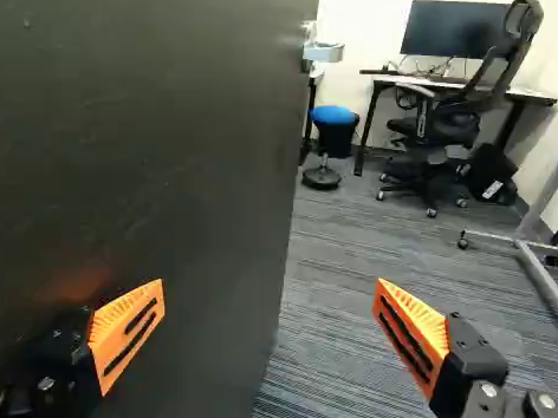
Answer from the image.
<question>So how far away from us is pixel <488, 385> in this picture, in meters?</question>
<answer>The depth is 0.108 m.</answer>
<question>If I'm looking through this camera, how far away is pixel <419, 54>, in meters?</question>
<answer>Depth: 2.318 m.</answer>
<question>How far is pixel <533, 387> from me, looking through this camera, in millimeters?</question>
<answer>The camera is 1016 mm from pixel <533, 387>.</answer>
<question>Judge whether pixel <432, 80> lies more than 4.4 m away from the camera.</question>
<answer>No.</answer>
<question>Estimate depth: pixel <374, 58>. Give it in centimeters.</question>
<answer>Looks like 265.2 cm.</answer>
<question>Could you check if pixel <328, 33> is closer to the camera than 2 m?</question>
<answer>No.</answer>
